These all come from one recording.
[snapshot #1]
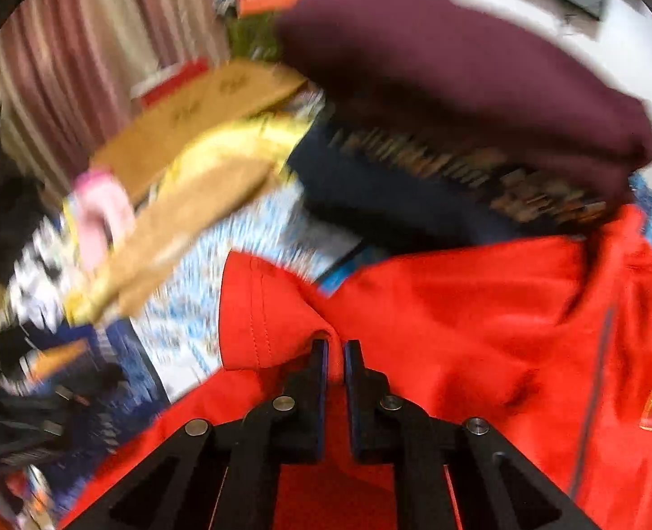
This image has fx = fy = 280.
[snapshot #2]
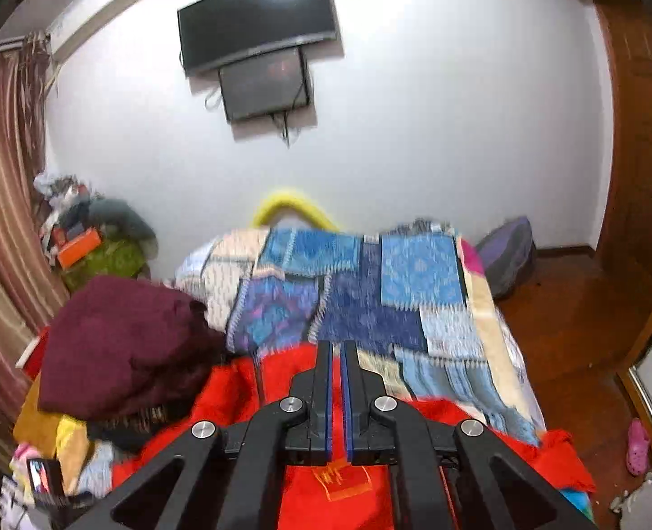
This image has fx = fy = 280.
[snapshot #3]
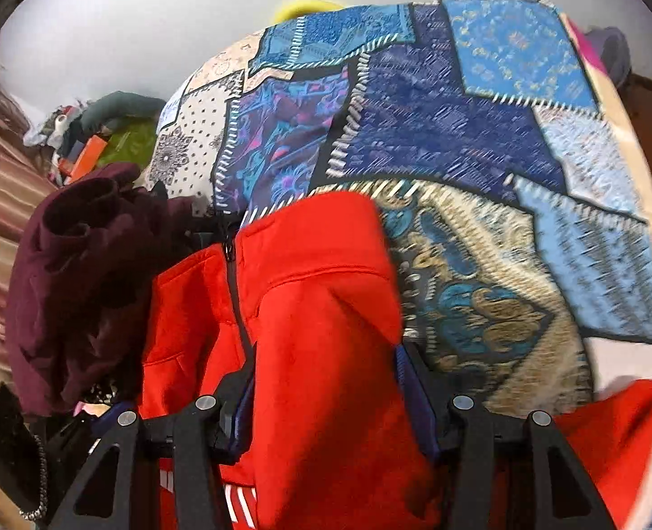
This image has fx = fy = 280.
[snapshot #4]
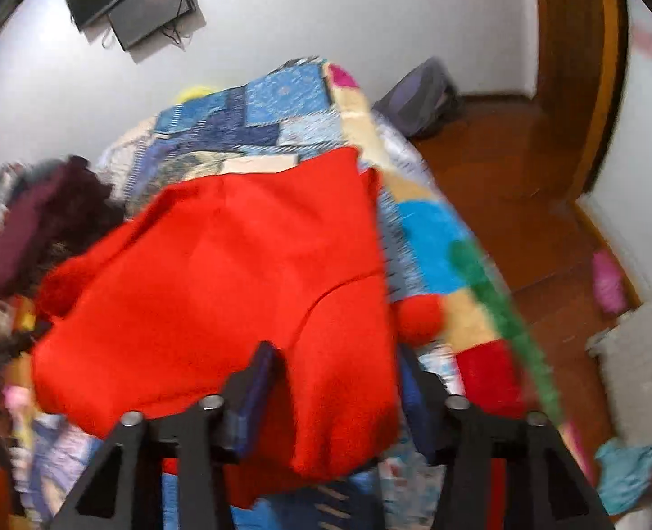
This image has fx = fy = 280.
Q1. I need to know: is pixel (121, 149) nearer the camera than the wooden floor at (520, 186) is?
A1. Yes.

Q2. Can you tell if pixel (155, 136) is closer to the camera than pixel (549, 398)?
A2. No.

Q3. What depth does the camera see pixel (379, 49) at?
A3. 1.108 m.

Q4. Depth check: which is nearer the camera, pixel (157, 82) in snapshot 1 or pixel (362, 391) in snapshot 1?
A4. Pixel (362, 391) in snapshot 1.

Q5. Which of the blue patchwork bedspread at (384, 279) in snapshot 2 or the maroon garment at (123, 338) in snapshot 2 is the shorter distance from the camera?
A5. The maroon garment.

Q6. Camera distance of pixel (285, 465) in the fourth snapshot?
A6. 0.092 m.

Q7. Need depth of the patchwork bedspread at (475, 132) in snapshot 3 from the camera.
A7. 0.210 m.

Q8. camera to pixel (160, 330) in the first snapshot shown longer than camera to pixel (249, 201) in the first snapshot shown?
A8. No.

